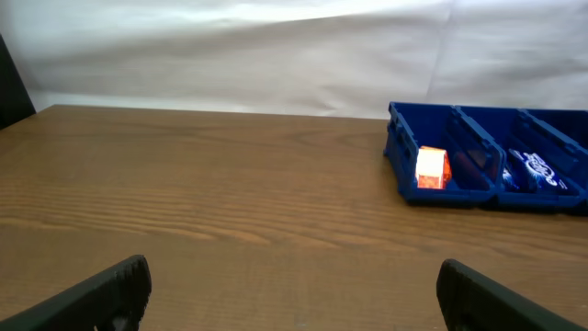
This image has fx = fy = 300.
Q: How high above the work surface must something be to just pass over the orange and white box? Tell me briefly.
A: It reaches 5.8 cm.
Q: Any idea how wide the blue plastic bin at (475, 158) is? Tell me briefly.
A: Around 15.9 cm, I'd say.
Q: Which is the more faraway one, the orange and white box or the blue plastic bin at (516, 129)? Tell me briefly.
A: The blue plastic bin.
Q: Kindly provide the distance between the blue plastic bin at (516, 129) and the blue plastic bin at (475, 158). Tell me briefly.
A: Straight line: 13.5 cm.
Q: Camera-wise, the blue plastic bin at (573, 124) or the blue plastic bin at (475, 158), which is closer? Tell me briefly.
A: That would be the blue plastic bin at (475, 158).
